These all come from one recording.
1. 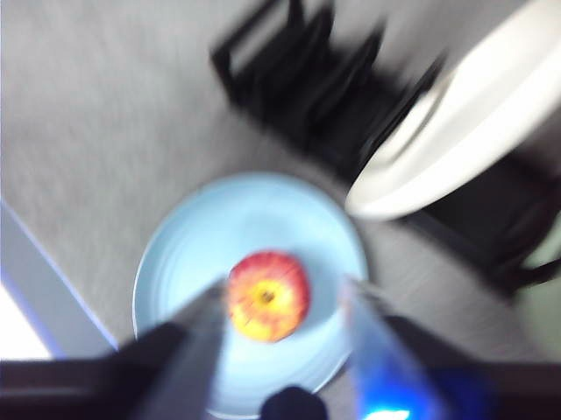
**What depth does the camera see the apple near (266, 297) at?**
Approximately 11.2 inches

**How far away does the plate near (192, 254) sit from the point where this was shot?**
Approximately 14.6 inches

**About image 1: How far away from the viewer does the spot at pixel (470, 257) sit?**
Approximately 13.0 inches

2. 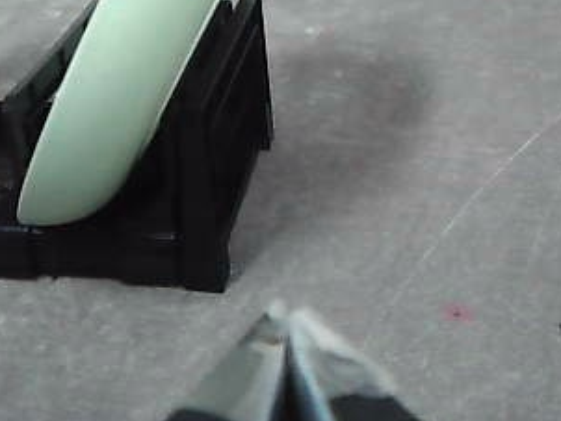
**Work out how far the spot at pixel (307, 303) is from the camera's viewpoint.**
Approximately 12.6 inches

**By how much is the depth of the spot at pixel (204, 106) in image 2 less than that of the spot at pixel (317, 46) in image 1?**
4.5 inches

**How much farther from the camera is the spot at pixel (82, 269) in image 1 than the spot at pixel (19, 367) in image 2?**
3.3 inches

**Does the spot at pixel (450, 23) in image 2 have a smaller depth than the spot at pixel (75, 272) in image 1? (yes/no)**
No

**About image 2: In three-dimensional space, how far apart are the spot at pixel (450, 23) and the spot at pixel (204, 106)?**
Approximately 10.9 inches

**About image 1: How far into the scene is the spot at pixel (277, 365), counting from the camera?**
Approximately 12.9 inches

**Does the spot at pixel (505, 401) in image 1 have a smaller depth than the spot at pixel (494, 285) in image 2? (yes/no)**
Yes

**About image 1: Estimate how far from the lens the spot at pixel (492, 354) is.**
Approximately 12.3 inches

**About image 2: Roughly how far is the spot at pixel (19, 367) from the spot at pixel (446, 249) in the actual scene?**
Approximately 6.7 inches

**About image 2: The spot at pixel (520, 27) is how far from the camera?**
Approximately 19.9 inches

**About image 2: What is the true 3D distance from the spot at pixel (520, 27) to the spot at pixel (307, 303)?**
Approximately 10.8 inches

